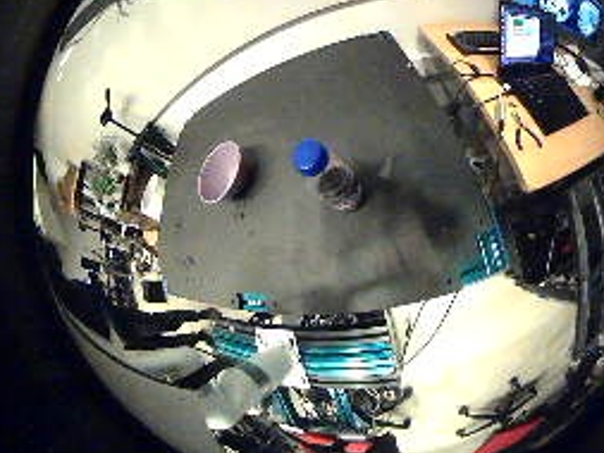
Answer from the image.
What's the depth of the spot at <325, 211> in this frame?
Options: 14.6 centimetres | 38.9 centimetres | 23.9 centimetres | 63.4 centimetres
38.9 centimetres
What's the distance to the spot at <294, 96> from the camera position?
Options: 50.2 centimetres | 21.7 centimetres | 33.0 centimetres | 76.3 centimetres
50.2 centimetres
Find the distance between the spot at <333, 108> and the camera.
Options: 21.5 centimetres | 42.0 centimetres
42.0 centimetres
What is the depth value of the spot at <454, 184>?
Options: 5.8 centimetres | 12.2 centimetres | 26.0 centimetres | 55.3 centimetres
26.0 centimetres
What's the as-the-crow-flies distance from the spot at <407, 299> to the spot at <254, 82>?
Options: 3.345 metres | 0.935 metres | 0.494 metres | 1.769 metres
0.935 metres
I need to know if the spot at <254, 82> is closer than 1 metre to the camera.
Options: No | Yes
Yes
